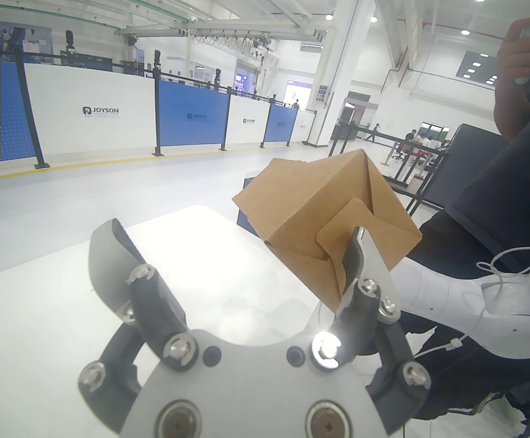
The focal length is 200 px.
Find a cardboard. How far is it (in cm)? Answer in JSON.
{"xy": [306, 210], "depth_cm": 12.2}
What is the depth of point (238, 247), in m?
0.668
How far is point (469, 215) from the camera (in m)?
0.442
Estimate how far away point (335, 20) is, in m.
4.571
